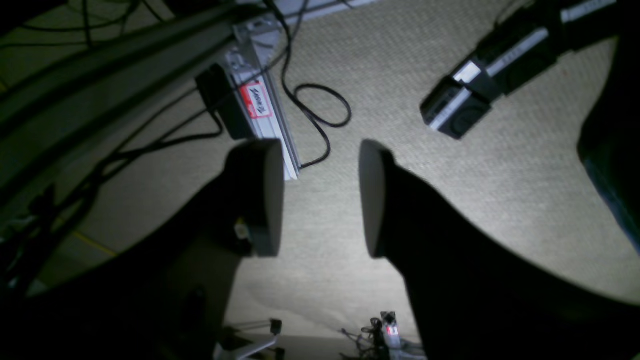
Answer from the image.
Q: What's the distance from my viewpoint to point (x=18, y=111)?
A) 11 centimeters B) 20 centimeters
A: B) 20 centimeters
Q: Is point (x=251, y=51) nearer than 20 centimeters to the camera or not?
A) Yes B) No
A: B) No
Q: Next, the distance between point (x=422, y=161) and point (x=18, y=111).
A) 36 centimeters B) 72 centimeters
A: B) 72 centimeters
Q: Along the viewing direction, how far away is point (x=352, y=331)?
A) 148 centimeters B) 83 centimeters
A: A) 148 centimeters
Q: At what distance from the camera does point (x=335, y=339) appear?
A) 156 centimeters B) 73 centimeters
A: A) 156 centimeters
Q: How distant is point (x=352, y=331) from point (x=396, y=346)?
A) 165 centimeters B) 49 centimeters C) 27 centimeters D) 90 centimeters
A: C) 27 centimeters
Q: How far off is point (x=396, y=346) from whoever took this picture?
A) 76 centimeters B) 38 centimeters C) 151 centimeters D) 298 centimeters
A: C) 151 centimeters
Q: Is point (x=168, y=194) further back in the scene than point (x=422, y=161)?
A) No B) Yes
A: B) Yes
